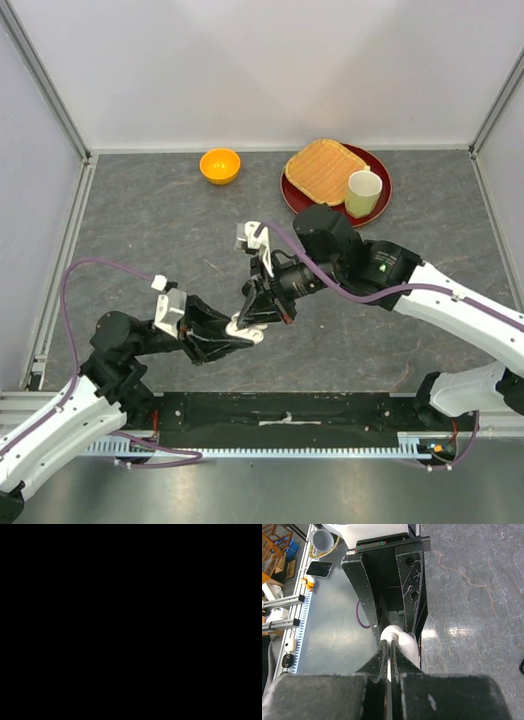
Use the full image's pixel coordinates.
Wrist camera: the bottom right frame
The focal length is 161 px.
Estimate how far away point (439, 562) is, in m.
0.484
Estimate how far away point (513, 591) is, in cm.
38.2
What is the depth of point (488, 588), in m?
0.407
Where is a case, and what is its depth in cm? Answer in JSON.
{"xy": [409, 645], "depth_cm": 14.0}
